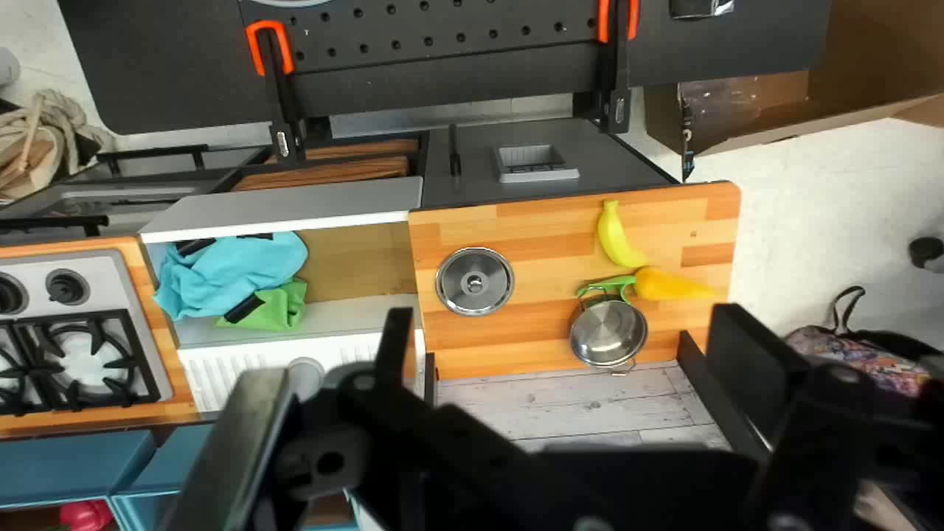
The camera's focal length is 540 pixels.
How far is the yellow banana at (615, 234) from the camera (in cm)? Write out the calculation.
Real span: about 7.9 cm
Opposite edges: (603, 210), (632, 268)
Span in the image = sqrt((632 - 603)^2 + (268 - 210)^2) = 65 px
Distance from the camera = focal length * real span / span in the image = 540 * 7.9 / 65 = 65.6 cm
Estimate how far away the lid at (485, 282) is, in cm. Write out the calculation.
Real span: about 9.8 cm
Opposite edges: (435, 282), (513, 282)
Span in the image = 513 - 435 = 78 px
Distance from the camera = focal length * real span / span in the image = 540 * 9.8 / 78 = 67.8 cm
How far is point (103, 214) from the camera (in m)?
0.834
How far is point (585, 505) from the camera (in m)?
0.071
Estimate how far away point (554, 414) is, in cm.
67.8
